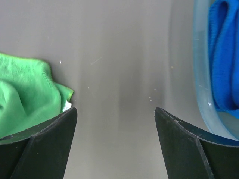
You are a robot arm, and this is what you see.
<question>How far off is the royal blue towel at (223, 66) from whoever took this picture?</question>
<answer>roughly 19.3 cm</answer>
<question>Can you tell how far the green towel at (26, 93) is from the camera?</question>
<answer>roughly 29.0 cm</answer>
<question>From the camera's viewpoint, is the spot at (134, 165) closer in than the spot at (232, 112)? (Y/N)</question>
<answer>N</answer>
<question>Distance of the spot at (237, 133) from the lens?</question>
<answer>roughly 19.9 cm</answer>
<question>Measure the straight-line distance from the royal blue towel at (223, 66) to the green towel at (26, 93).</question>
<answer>roughly 34.2 cm</answer>
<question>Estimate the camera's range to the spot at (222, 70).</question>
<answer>roughly 19.3 cm</answer>
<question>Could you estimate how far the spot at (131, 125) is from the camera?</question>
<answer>roughly 23.9 cm</answer>
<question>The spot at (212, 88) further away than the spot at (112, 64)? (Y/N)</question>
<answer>N</answer>
